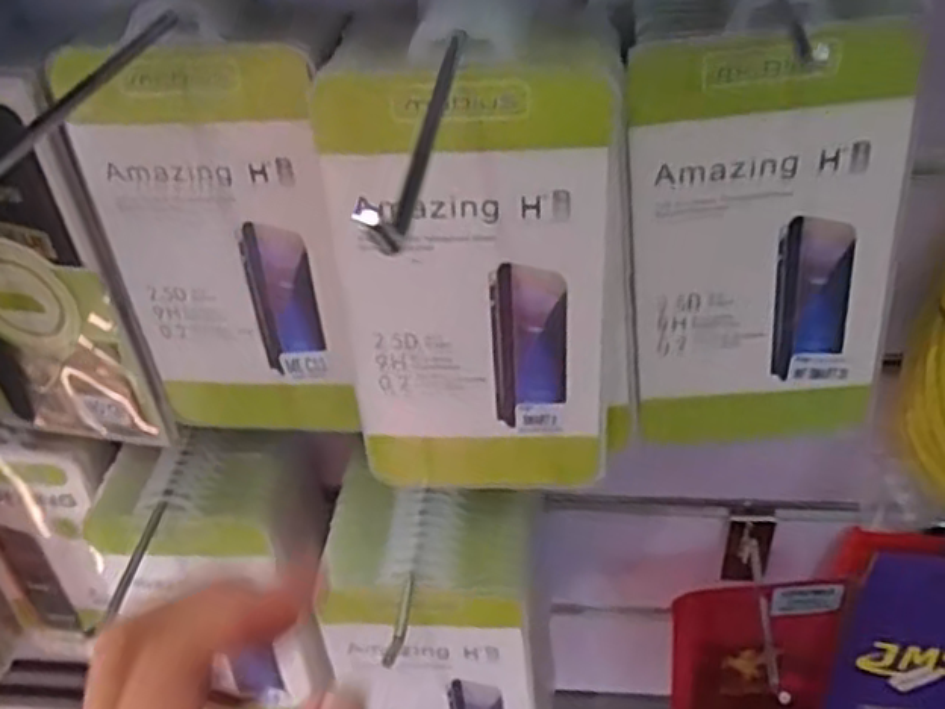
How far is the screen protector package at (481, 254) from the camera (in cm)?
31.5
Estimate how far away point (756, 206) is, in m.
0.325
